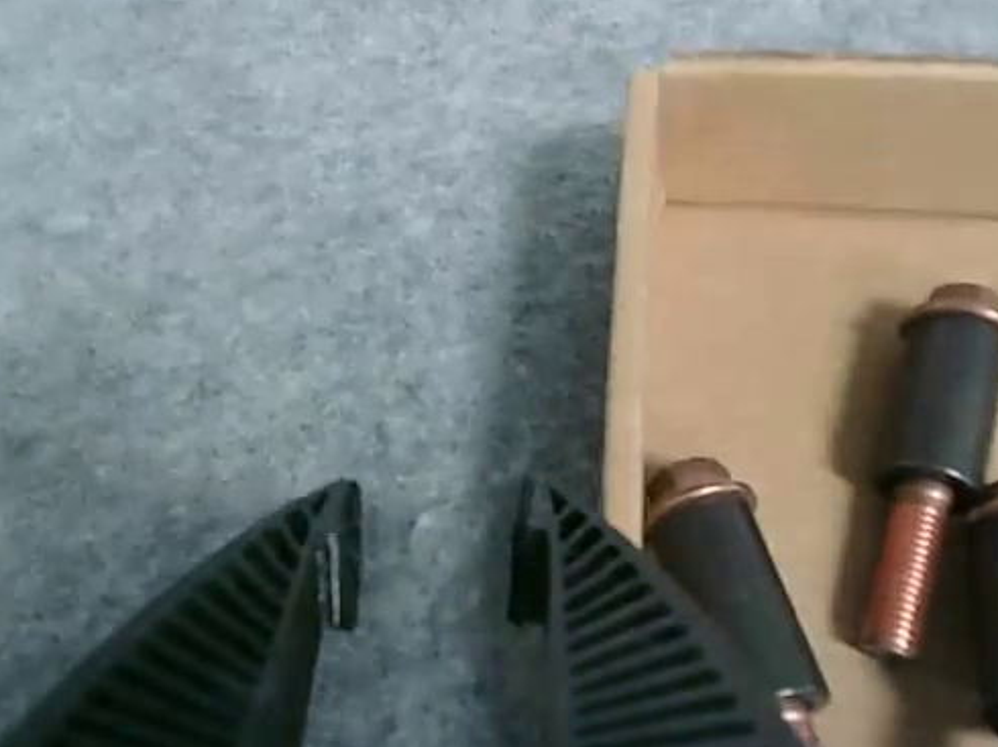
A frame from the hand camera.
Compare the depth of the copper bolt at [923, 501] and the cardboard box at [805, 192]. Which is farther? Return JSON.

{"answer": "cardboard box"}

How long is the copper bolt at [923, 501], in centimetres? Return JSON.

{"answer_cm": 3.2}

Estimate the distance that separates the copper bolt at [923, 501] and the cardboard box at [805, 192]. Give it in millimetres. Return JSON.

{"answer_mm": 76}

